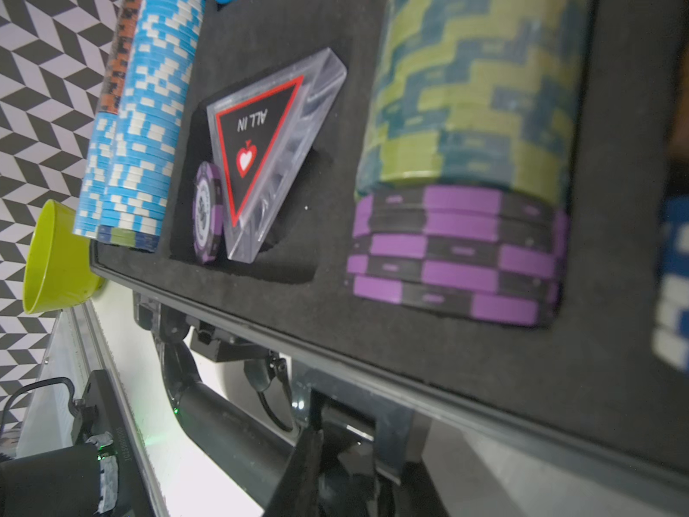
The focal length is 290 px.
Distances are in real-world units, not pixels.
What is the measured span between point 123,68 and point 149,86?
0.84 inches

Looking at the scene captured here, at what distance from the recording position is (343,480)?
6.7 cm

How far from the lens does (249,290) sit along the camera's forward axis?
0.092 m

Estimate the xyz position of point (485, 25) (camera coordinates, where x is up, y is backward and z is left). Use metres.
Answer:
(0.039, -0.054, -0.025)

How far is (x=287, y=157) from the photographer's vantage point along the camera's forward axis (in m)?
0.104

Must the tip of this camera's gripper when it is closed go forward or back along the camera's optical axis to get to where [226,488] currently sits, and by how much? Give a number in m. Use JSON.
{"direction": "forward", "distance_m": 0.064}

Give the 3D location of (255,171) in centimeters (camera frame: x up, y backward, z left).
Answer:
(3.2, -11.3, 3.5)

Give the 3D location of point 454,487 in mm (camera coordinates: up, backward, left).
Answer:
(-75, -102, -38)

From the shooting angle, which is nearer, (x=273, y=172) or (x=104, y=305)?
(x=273, y=172)

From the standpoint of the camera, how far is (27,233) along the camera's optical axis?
14.12 inches

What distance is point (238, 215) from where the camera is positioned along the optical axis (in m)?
0.116

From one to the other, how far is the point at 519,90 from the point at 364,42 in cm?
5.1

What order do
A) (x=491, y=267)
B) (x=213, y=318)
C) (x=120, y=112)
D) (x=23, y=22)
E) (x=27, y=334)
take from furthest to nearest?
(x=27, y=334) > (x=23, y=22) > (x=120, y=112) > (x=213, y=318) > (x=491, y=267)

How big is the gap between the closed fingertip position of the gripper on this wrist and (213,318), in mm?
56

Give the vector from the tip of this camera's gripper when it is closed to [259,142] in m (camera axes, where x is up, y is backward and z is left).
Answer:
(0.096, -0.019, 0.032)

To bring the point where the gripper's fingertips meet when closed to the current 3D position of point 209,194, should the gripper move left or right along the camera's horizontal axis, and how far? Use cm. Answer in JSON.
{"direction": "left", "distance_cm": 5.5}

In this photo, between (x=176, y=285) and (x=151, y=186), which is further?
(x=151, y=186)

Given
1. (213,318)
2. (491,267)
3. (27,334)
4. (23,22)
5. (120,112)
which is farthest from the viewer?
(27,334)

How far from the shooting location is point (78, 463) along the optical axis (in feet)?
0.674

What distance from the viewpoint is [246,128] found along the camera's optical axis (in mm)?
118

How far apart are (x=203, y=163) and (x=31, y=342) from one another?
51.9cm

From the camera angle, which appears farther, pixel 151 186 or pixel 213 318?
pixel 151 186

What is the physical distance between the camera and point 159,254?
143 millimetres

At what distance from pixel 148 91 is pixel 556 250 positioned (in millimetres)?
181

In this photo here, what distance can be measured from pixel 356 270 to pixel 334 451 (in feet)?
0.143

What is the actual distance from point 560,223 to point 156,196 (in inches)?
6.52

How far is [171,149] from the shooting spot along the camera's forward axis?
14.8cm
